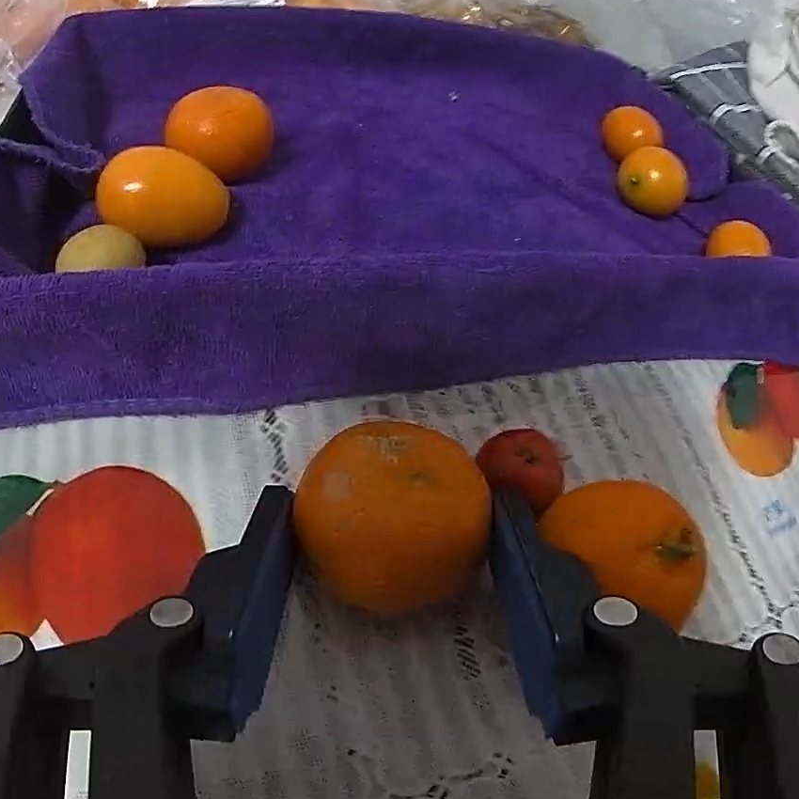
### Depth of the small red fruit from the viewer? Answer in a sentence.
The small red fruit sits about 0.131 m away.

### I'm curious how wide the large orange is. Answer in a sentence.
It's about 0.036 m across.

